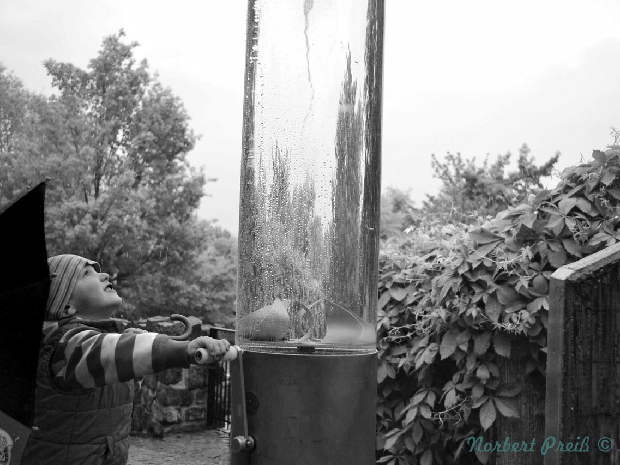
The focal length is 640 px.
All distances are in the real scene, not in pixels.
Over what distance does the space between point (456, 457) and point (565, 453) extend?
39.4 inches

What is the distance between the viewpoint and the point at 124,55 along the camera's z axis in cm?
2643

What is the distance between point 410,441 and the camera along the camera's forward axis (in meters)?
3.33

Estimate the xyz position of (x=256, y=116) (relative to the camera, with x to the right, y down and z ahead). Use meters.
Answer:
(-0.17, -0.37, 2.04)

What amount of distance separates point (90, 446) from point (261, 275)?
33.6 inches

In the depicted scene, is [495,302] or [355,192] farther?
[495,302]

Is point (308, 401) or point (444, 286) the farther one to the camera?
point (444, 286)

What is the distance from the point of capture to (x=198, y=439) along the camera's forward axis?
23.3ft

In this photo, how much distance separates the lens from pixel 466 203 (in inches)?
916

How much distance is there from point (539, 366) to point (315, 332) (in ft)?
5.16

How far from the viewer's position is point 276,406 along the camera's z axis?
176cm

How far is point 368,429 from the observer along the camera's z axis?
187 centimetres

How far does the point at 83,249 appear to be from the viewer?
23051 mm

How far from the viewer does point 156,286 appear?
25.6 metres

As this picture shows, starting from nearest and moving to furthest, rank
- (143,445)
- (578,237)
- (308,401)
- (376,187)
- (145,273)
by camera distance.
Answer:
(308,401), (376,187), (578,237), (143,445), (145,273)

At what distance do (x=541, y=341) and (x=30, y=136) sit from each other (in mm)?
26106

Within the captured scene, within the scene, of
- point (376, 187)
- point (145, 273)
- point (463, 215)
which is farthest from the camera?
point (145, 273)

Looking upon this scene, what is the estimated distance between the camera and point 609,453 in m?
2.31

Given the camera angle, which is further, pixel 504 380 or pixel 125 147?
pixel 125 147

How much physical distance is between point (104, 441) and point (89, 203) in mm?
22066

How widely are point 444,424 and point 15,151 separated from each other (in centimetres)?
2550

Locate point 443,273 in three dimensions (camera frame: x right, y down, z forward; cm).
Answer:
(71, 22, 339)

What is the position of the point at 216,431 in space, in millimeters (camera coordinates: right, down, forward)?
(-1076, 2299, 7401)
